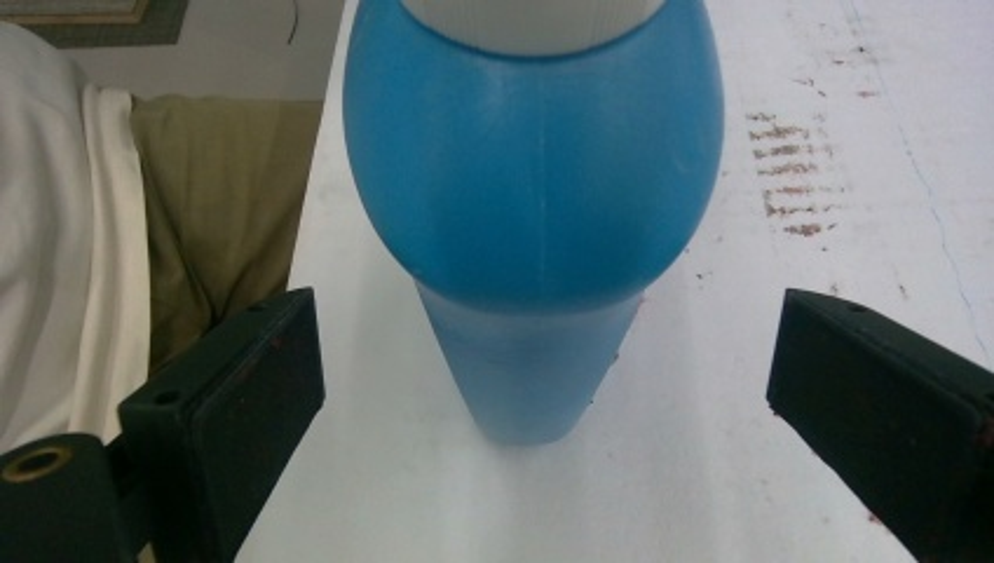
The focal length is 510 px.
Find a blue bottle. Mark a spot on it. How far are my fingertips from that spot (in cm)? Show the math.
Where the fingertips would meet: pixel (537, 310), depth ~ 11.2 cm
Blue bottle: pixel (533, 158), depth ~ 5.5 cm
Forward = object depth - fingertip depth = 5.5 - 11.2 = -5.7 cm
Right of the fingertips ~ -0.5 cm
Down from the fingertips ~ -2.0 cm
Straight-line distance = sqrt(forward**2 + right**2 + down**2) = sqrt((-5.7)**2 + (-0.5)**2 + (-2.0)**2) = 6.1 cm
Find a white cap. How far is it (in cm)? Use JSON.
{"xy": [535, 29], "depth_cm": 4.8}
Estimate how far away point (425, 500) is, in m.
0.19
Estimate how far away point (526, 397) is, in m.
0.12
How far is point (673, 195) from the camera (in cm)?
6.0
